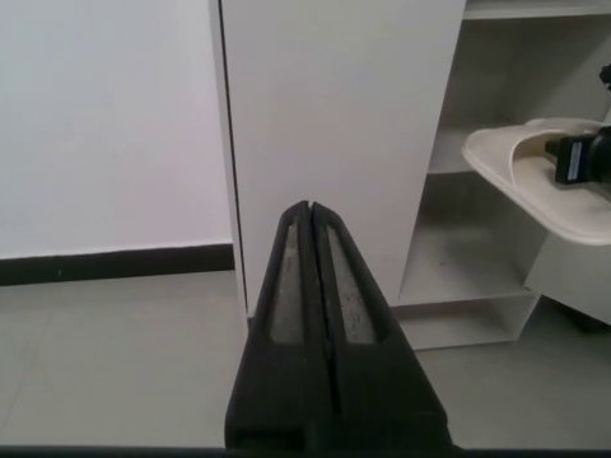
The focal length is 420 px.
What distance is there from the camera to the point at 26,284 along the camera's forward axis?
627mm

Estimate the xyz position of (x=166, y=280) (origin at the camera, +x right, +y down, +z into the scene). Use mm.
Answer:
(-225, 82, 648)

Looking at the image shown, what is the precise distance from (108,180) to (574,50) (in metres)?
0.58

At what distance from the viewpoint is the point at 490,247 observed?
1.952 ft

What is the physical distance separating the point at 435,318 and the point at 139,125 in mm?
498

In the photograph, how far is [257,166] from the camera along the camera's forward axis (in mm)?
367

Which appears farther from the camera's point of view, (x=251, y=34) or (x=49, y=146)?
(x=49, y=146)

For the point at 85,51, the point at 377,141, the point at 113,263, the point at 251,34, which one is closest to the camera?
the point at 251,34

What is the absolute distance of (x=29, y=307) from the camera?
0.60 meters

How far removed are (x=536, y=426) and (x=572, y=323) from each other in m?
0.19

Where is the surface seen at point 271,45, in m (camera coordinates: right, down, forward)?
(-0.026, -0.139, 0.311)

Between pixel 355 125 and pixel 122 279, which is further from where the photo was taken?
pixel 122 279

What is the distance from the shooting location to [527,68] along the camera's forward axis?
52.5 cm

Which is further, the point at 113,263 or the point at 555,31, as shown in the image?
the point at 113,263

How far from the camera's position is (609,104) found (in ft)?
1.33

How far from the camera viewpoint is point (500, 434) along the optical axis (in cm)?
51.2

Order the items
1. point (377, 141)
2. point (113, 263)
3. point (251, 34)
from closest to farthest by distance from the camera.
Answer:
1. point (251, 34)
2. point (377, 141)
3. point (113, 263)

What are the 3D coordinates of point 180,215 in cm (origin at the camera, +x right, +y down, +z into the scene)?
(-19.0, -2.1, 61.1)

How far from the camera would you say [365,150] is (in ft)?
1.25

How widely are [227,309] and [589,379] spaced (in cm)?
51.0

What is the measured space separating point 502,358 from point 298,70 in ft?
1.62

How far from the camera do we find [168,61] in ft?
1.62

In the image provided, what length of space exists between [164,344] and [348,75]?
43.7 cm
